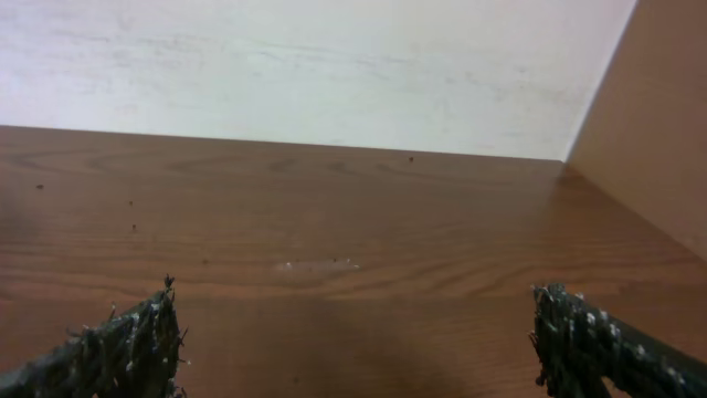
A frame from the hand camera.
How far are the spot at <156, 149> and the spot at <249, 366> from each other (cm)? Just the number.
41.5
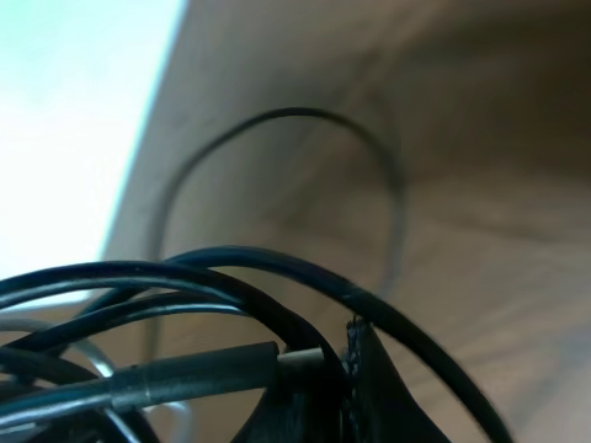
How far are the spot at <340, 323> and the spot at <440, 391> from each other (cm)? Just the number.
8.8
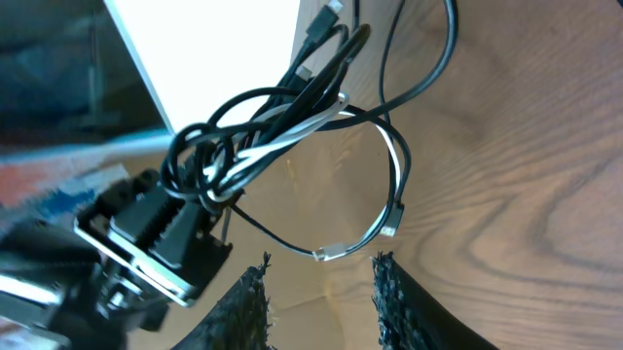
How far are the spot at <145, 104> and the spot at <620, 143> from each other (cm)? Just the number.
105.1
